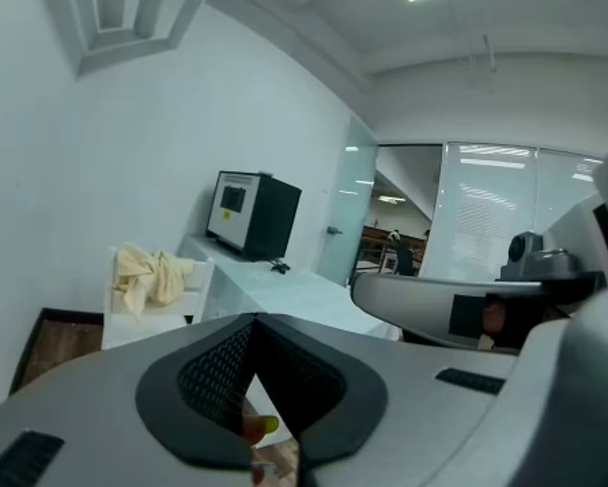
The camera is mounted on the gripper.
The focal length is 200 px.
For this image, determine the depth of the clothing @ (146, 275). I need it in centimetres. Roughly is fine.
47 centimeters
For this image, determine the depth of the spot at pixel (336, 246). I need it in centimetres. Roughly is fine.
257 centimeters
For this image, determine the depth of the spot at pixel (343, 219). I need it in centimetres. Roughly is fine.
255 centimeters
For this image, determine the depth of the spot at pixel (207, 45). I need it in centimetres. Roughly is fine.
95 centimeters
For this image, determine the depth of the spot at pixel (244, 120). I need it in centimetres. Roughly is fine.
135 centimeters
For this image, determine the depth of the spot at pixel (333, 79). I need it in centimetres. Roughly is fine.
210 centimeters
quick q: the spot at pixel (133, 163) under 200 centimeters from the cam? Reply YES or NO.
YES
